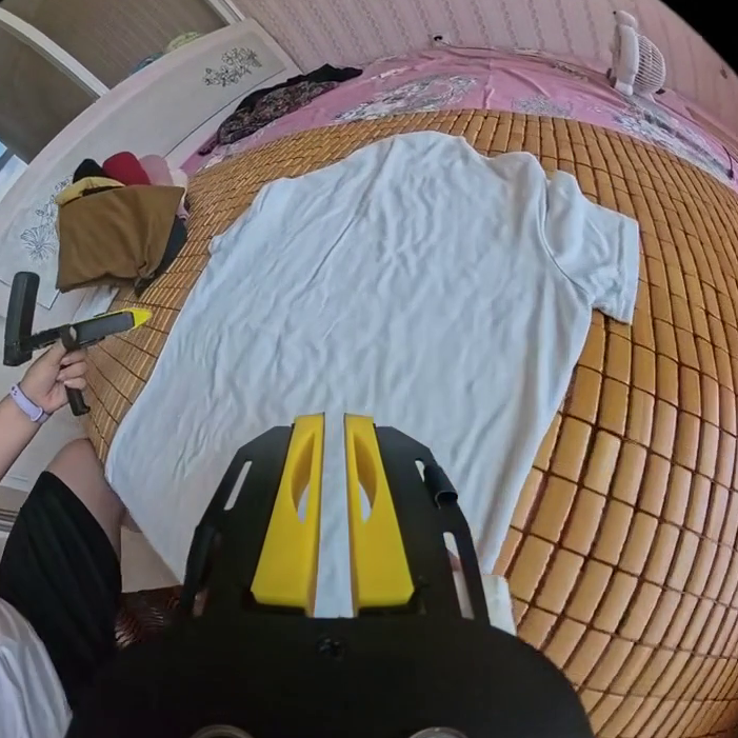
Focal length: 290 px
> I want to know how far the spot at pixel [147, 221] is from the camera. Give it in cm.
45 centimeters
> What's the camera's distance to the spot at pixel [268, 283] in cm?
33 centimeters
> By what amount is the spot at pixel [335, 163] deeper than the spot at pixel [236, 293] in cm?
9 centimeters
> What distance separates the spot at pixel [155, 521] from the spot at pixel [147, 221] in cm?
55 centimeters
> How far into the scene is the spot at pixel [553, 460], counting from the camera in cm?
17 centimeters
